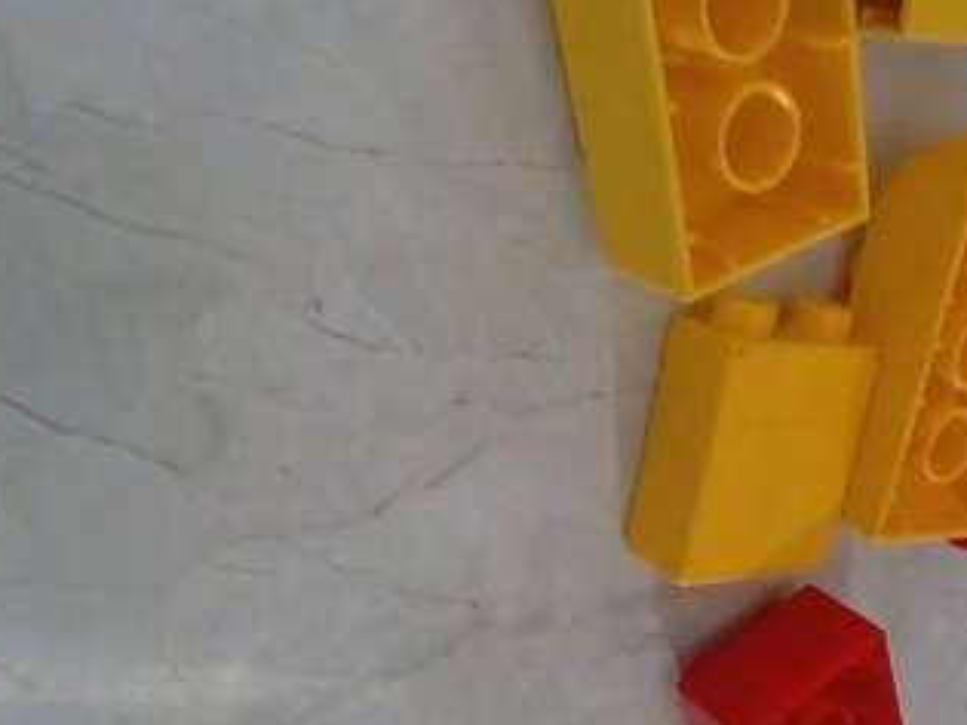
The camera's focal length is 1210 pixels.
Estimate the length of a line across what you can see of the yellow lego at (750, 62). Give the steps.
Physical span: about 3.6 cm
Edges: (571, 94), (858, 43)
Span in the image = sqrt((858 - 571)^2 + (94 - 43)^2) = 291 px
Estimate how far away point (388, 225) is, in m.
0.149
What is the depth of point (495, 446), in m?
0.172
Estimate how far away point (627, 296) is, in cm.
17.5
